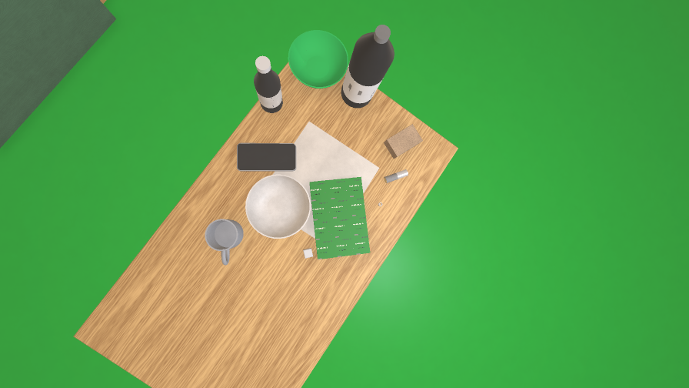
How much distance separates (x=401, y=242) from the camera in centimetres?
174.7

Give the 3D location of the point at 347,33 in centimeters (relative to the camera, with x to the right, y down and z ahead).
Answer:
(1.8, -82.8, 180.9)

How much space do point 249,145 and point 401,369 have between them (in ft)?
4.430

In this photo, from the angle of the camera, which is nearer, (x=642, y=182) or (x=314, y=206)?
(x=314, y=206)

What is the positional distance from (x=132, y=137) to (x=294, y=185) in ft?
3.762

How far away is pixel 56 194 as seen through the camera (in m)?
1.566

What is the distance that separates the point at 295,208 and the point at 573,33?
2.009 metres

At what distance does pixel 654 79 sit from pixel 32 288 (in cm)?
335.5

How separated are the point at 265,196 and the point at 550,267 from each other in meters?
1.630

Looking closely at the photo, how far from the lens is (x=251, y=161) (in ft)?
3.002

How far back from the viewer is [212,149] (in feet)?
5.478

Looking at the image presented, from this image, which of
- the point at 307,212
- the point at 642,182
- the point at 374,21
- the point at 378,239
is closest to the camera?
the point at 307,212

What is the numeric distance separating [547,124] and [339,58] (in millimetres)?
1468

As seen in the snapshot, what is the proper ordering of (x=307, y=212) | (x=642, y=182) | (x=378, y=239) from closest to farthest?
(x=307, y=212), (x=378, y=239), (x=642, y=182)

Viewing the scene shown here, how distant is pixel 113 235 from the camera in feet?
5.185

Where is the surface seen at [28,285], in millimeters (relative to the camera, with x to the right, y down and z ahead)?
(-1372, 395, 1519)

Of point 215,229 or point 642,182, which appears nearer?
point 215,229

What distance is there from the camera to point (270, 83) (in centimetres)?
77.9

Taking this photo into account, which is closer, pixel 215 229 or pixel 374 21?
pixel 215 229

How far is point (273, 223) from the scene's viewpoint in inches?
35.82

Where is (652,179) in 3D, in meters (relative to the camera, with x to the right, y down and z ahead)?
(1.725, -0.080, 1.962)

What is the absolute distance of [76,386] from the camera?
1.508 metres

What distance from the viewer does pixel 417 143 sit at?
948mm
